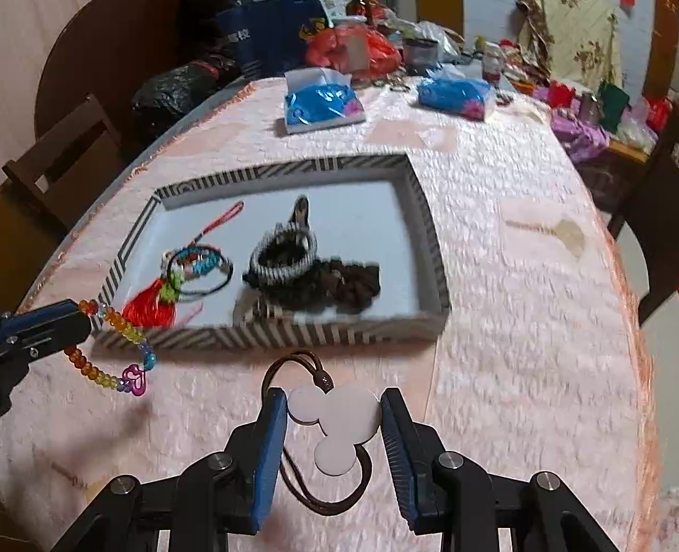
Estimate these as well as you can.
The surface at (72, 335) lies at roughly 5 inches from the camera.
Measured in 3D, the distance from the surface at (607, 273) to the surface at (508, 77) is 67 inches.
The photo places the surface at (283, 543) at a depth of 6 inches.
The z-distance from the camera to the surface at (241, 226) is 14 inches.
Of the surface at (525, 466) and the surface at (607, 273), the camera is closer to the surface at (525, 466).
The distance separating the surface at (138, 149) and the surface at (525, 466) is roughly 48 inches.
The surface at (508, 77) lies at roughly 55 inches from the camera.
